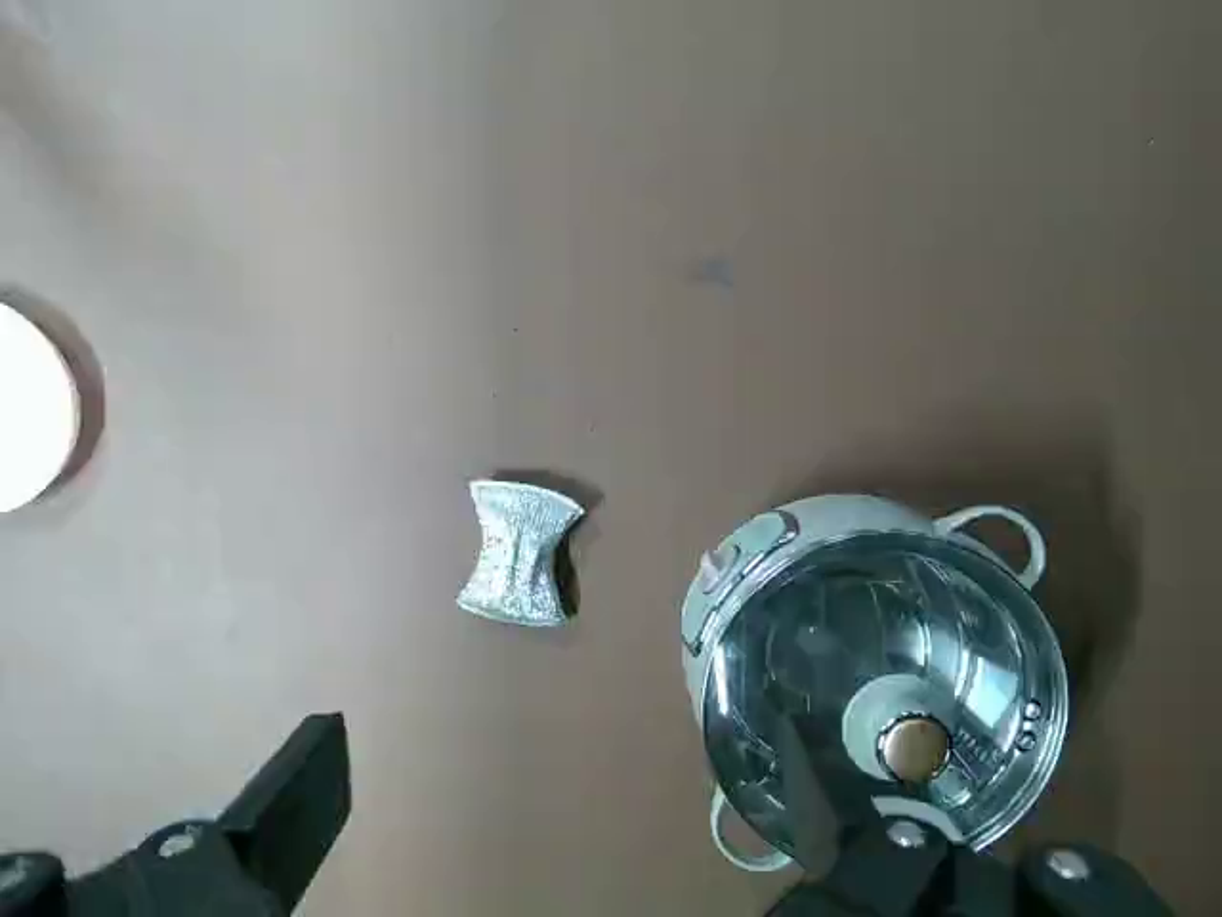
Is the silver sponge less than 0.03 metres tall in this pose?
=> yes
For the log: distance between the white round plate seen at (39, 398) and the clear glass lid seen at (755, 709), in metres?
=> I'd say 0.641 metres.
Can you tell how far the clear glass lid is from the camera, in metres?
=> Estimated at 0.562 metres.
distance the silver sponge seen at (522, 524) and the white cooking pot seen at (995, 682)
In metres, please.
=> Around 0.362 metres, point to point.
